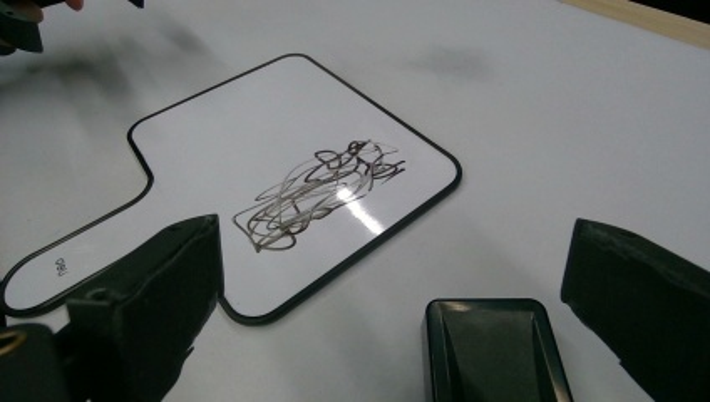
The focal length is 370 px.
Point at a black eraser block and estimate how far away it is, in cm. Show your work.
Position in the image: (493, 352)
Edge pixels: (429, 350), (556, 350)
Span in pixels = 556 - 429 = 127 px
True span ~ 4.8 cm
Depth = focal length * true span / span in pixels = 370 * 4.8 / 127 = 14.0 cm
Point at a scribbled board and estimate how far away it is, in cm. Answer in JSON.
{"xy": [303, 186], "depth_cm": 22.8}
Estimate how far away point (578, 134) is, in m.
0.246
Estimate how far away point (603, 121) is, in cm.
25.2
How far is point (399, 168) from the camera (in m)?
0.232
